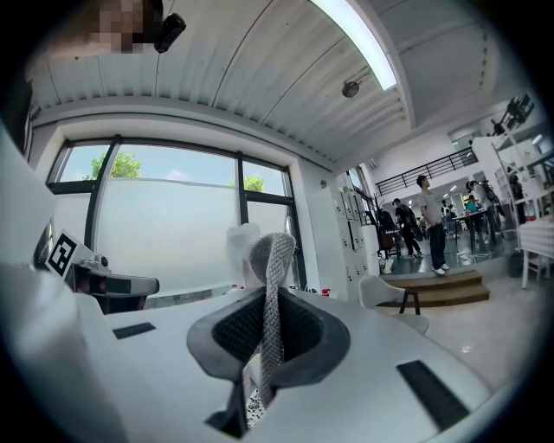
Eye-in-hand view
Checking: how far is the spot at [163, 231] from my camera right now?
1.08 meters
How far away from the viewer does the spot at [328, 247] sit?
1.65 meters
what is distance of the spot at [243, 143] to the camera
1.62 meters
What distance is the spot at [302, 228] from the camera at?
2.03 meters
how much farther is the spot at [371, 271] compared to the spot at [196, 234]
0.61 meters
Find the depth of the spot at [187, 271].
1.16 meters
